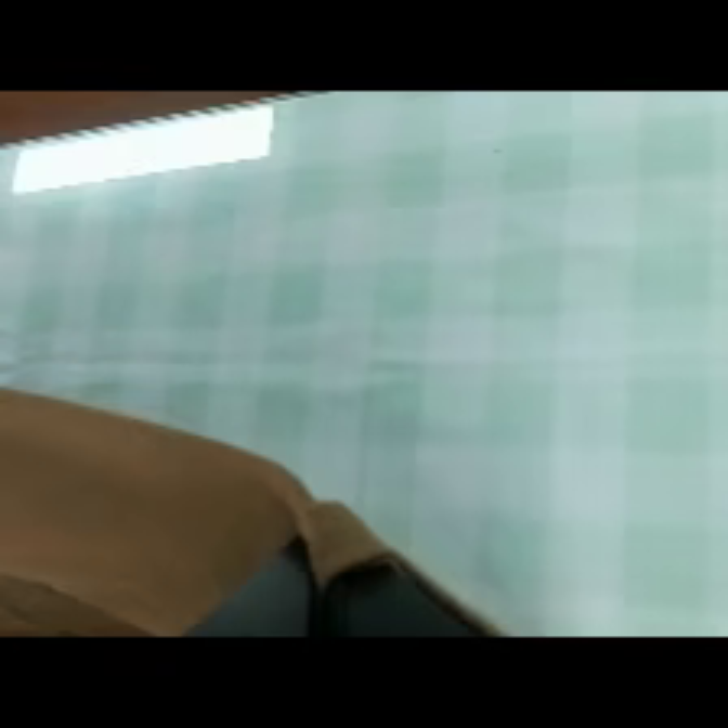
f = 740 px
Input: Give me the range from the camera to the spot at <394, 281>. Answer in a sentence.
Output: I'd estimate 501mm.
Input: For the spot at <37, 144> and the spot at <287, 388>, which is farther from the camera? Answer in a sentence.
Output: That would be the spot at <37, 144>.
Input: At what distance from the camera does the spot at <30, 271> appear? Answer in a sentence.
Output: The camera is 635mm from the spot at <30, 271>.
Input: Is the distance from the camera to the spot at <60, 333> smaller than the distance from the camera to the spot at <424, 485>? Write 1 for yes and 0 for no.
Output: 0
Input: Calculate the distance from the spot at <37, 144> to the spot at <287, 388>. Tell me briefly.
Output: approx 351mm
